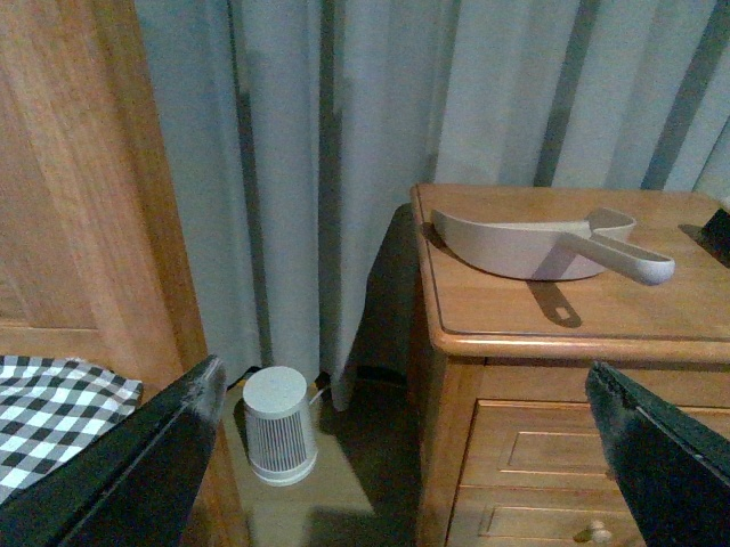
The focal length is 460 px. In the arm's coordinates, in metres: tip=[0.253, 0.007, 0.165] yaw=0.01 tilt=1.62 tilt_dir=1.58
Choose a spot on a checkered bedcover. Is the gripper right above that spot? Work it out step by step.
Checkered bedcover: at (59, 403)
Where the gripper would land: below the image
Gap right in the image: about -0.222 m
Gap up in the image: about 0.165 m
Image right, in the arm's axes = (cos(yaw), sin(yaw)) = (cos(0.01), sin(0.01)) = (1.000, 0.010)
Image up, in the arm's axes = (-sin(yaw), cos(yaw)) = (-0.010, 1.000)
Move = gap right * image right + gap up * image up = -0.222 * (1.000, 0.010) + 0.165 * (-0.010, 1.000) = (-0.224, 0.163) m
Target = tip + move = (0.253, 0.007) + (-0.224, 0.163) = (0.029, 0.170) m
Distance to move = sqrt((-0.224)^2 + 0.163^2) = 0.277 m
Lined up (within 0.02 m)? 0.277 >= 0.02, so no
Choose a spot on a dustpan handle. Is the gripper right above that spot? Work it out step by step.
Dustpan handle: at (645, 267)
Where the gripper would land: below the image
Gap right in the image: about 0.201 m
Gap up in the image: about 0.221 m
Image right, in the arm's axes = (cos(yaw), sin(yaw)) = (cos(0.01), sin(0.01)) = (1.000, 0.010)
Image up, in the arm's axes = (-sin(yaw), cos(yaw)) = (-0.010, 1.000)
Move = gap right * image right + gap up * image up = 0.201 * (1.000, 0.010) + 0.221 * (-0.010, 1.000) = (0.199, 0.223) m
Target = tip + move = (0.253, 0.007) + (0.199, 0.223) = (0.452, 0.230) m
Distance to move = sqrt(0.199^2 + 0.223^2) = 0.299 m
Lined up (within 0.02 m)? 0.299 >= 0.02, so no
